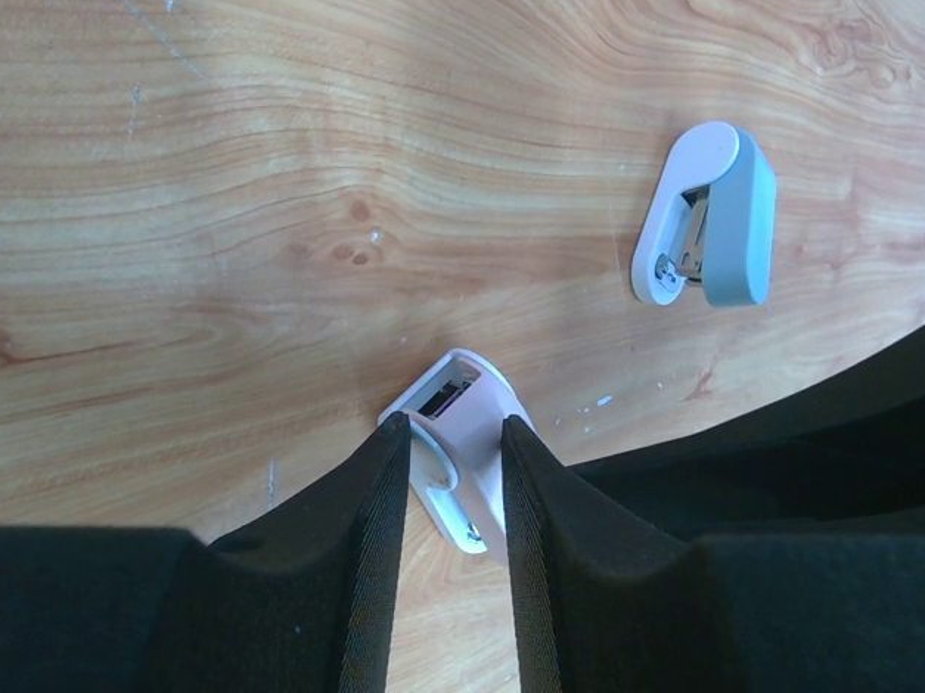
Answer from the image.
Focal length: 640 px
### Give me the width of the stapler at (707, 236), please.
41 millimetres

### camera to the stapler at (707, 236) distance pls
216 millimetres

